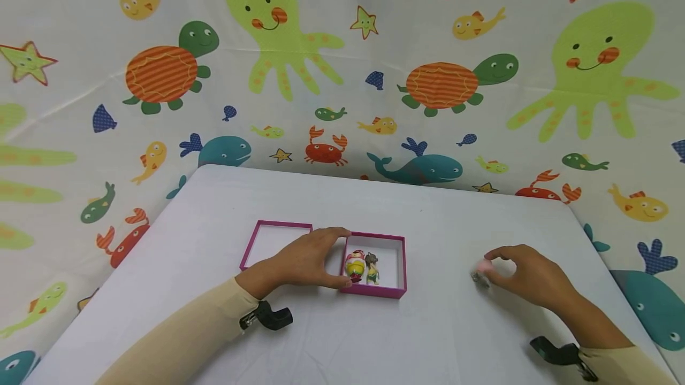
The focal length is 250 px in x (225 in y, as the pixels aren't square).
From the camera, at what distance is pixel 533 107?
52.8cm

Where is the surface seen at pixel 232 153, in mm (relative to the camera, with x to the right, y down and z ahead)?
(-343, -130, 738)

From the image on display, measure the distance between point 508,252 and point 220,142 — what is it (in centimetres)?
74.0

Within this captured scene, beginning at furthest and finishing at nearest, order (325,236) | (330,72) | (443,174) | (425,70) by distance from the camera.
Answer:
(443,174) → (330,72) → (425,70) → (325,236)

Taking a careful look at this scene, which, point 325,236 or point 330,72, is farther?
point 330,72

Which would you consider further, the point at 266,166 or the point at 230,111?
the point at 266,166

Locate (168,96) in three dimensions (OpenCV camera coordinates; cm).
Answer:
(-39.0, -23.2, 54.4)

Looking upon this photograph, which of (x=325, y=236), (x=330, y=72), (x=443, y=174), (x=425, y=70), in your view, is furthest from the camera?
(x=443, y=174)

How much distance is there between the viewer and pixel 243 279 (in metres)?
0.38

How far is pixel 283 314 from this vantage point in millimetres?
391

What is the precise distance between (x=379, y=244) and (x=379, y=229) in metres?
0.05

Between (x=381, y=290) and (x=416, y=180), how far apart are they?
1.443 ft

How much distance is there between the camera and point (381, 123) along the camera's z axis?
2.190 feet

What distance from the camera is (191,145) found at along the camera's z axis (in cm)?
65.2

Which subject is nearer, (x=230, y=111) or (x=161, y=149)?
(x=161, y=149)

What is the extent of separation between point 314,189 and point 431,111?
14.19 inches

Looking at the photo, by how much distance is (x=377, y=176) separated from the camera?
831 millimetres

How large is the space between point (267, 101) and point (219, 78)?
11.6 centimetres

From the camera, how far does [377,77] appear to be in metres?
0.58

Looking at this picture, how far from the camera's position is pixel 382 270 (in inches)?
20.12

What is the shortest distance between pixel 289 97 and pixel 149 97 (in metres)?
0.29

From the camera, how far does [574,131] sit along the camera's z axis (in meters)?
0.54

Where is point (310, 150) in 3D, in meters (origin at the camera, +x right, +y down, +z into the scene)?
(-0.118, -0.148, 0.778)
